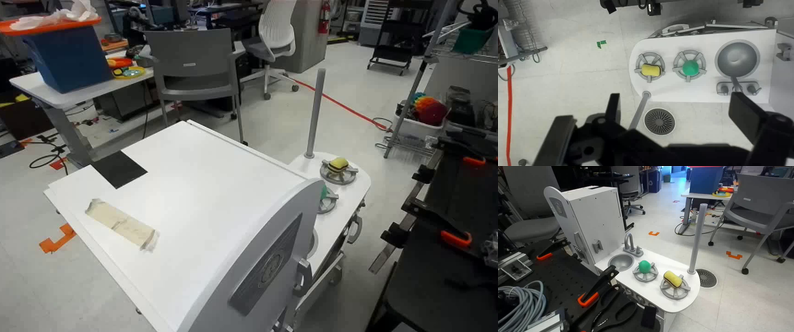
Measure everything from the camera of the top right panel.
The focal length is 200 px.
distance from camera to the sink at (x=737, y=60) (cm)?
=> 83.9
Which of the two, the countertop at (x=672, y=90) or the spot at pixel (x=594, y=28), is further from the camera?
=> spot at pixel (x=594, y=28)
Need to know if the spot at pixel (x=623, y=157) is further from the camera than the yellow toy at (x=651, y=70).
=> no
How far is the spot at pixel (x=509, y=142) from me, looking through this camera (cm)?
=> 206.9
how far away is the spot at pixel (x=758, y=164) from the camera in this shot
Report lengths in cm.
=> 7.6
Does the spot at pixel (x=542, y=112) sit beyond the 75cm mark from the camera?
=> yes
